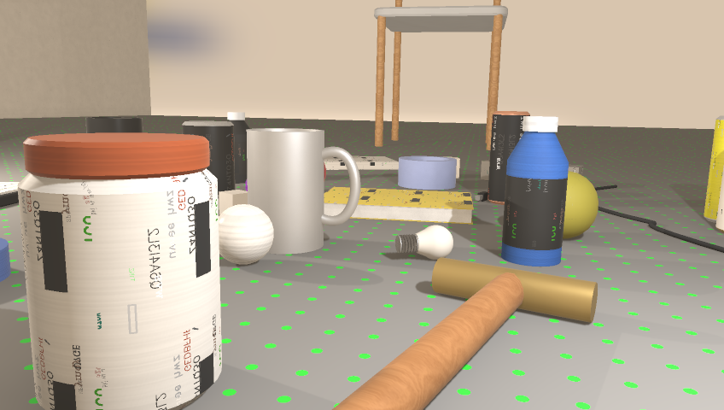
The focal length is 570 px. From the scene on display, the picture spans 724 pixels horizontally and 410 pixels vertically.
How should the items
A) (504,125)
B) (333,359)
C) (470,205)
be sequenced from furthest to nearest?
(504,125) → (470,205) → (333,359)

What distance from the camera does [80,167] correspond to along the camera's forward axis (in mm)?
222

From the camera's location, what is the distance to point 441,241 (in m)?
0.504

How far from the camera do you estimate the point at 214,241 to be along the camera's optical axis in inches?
10.42

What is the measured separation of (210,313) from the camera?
0.863ft

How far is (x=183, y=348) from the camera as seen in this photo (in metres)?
0.249

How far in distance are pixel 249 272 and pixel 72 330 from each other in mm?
239

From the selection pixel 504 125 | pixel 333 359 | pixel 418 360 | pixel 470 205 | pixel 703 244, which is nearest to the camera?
pixel 418 360

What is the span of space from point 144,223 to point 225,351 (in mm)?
118

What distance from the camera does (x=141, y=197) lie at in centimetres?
22.7

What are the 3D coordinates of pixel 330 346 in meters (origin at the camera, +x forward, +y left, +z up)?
(0.329, 0.018, -0.082)

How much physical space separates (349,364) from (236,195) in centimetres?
42.1

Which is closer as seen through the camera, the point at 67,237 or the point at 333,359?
the point at 67,237

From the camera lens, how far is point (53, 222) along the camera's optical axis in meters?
0.224

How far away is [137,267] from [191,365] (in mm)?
54

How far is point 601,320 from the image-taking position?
377 mm

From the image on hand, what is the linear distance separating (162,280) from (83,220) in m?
0.039

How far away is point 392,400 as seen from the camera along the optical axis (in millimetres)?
226

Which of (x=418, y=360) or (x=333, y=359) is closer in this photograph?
(x=418, y=360)

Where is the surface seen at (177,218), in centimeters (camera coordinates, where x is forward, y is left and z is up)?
(23.8, 7.8, -0.6)

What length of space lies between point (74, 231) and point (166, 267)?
38 millimetres

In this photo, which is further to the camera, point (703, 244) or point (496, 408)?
point (703, 244)

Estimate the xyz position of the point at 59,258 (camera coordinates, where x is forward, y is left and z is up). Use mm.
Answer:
(226, 121, -21)
